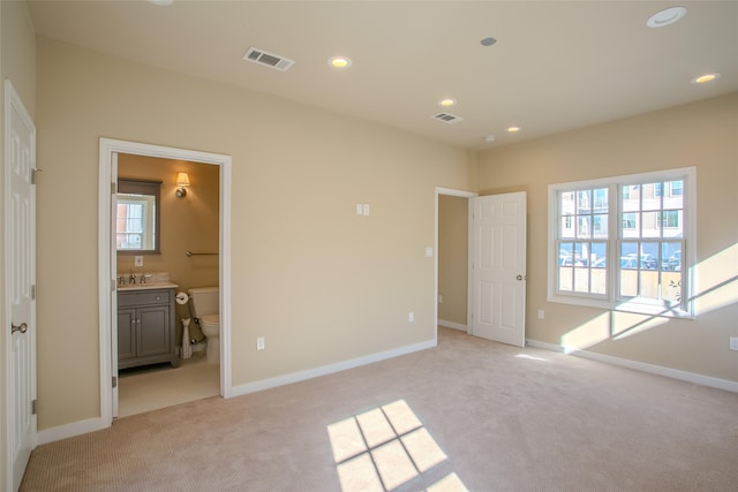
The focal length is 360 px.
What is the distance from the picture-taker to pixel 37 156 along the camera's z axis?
249 cm

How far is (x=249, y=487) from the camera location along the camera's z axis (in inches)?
80.5

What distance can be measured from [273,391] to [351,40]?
3.02 metres

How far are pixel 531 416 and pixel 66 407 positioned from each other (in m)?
3.47

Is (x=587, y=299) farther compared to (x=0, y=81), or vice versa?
(x=587, y=299)

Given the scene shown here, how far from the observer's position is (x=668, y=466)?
228 centimetres

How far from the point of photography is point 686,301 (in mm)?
3725

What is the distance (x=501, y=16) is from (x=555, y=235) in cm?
327

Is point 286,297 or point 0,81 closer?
point 0,81

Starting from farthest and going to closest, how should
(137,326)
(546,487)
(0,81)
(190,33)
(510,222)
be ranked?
(510,222)
(137,326)
(190,33)
(546,487)
(0,81)

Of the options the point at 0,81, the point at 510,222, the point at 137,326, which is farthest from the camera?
the point at 510,222

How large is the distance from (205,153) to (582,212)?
4371 millimetres

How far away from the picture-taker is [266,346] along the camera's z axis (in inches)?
137

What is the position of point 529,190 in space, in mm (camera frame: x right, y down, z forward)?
(2203, -758, 4992)

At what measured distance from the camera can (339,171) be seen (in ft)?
13.1

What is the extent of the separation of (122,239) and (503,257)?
4.83m

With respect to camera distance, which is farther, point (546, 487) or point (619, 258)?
point (619, 258)

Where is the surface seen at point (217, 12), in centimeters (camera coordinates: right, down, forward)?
(-94, -145, 226)

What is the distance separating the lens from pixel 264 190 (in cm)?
346

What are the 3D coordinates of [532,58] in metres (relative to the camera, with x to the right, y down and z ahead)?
(1.25, -1.44, 2.79)

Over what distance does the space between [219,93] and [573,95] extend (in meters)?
3.28

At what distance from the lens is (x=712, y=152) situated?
3.58 m

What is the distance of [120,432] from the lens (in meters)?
2.64
